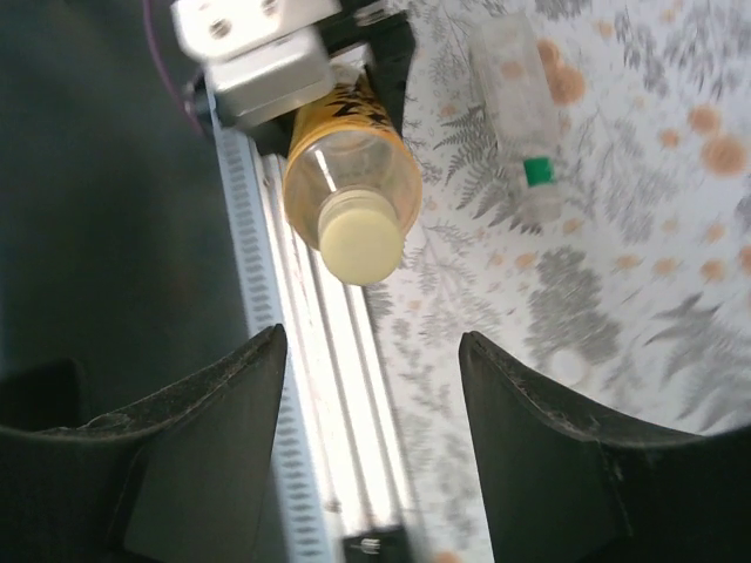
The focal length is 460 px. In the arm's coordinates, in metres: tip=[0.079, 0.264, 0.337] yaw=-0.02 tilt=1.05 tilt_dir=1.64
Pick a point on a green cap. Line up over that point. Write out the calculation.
Green cap: pixel (538, 171)
Where the gripper would land: (422, 355)
Error right in the picture: about 0.112 m
Error up in the picture: about 0.168 m
Picture right, in the arm's axes = (cos(yaw), sin(yaw)) = (cos(-0.02), sin(-0.02)) = (1.000, -0.020)
Picture up, in the arm's axes = (-sin(yaw), cos(yaw)) = (0.020, 1.000)
Move = error right * picture right + error up * picture up = 0.112 * (1.000, -0.020) + 0.168 * (0.020, 1.000) = (0.115, 0.166) m
Goal = tip + move = (0.079, 0.264) + (0.115, 0.166) = (0.194, 0.430) m
Distance to move = sqrt(0.115^2 + 0.166^2) = 0.202 m
Lined up to begin with (within 0.02 m)? 0.202 >= 0.02, so no
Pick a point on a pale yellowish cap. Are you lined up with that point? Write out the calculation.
Pale yellowish cap: pixel (362, 238)
Where the gripper would land: (422, 355)
Error right in the picture: about -0.005 m
Error up in the picture: about 0.035 m
Picture right, in the arm's axes = (cos(yaw), sin(yaw)) = (cos(-0.02), sin(-0.02)) = (1.000, -0.020)
Picture up, in the arm's axes = (-sin(yaw), cos(yaw)) = (0.020, 1.000)
Move = error right * picture right + error up * picture up = -0.005 * (1.000, -0.020) + 0.035 * (0.020, 1.000) = (-0.004, 0.035) m
Goal = tip + move = (0.079, 0.264) + (-0.004, 0.035) = (0.075, 0.299) m
Distance to move = sqrt((-0.004)^2 + 0.035^2) = 0.035 m
Lined up (within 0.02 m)? 0.035 >= 0.02, so no
